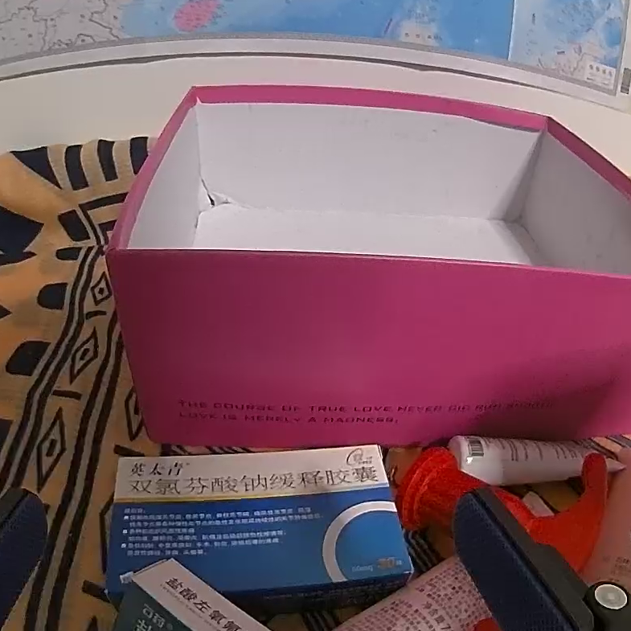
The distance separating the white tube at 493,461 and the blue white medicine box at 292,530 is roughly 9.7 cm.
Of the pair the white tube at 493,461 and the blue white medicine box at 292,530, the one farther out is the white tube.
